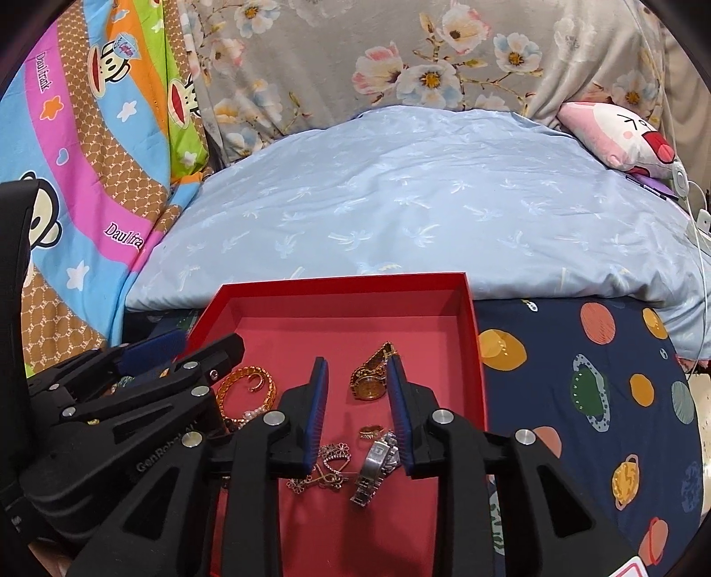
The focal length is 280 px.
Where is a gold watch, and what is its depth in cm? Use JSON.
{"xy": [371, 377], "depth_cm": 19.7}
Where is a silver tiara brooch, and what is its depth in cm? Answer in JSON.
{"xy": [327, 466], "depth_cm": 16.1}
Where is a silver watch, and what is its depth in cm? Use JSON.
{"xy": [376, 466], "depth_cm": 14.0}
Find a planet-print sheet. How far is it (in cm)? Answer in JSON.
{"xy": [578, 377], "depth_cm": 16.3}
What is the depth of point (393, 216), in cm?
32.6
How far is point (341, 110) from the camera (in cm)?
79.9
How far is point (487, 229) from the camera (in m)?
0.28
